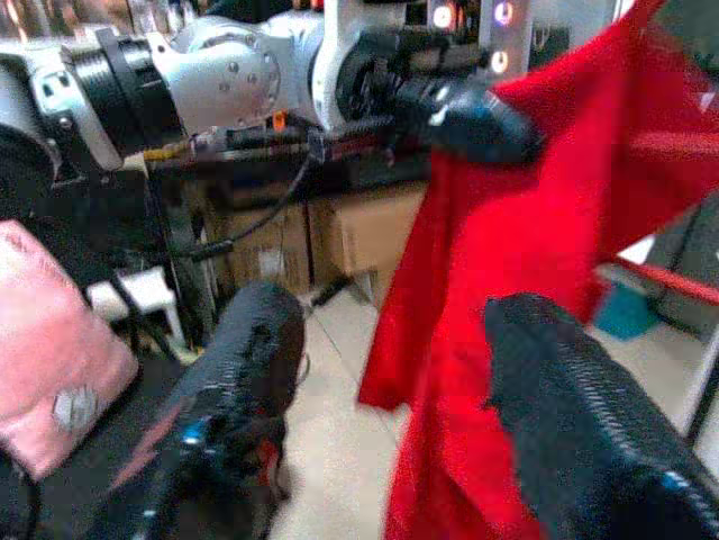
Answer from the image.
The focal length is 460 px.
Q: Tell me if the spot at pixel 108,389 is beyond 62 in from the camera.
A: Nope.
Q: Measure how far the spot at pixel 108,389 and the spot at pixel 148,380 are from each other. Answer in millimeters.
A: Around 91 mm.
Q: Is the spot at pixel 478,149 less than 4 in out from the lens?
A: Nope.
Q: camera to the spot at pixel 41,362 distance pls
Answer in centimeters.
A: The camera is 72.1 cm from the spot at pixel 41,362.
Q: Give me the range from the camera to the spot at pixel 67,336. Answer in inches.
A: Around 30.0 in.
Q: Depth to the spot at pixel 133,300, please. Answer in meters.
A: Approximately 0.950 m.
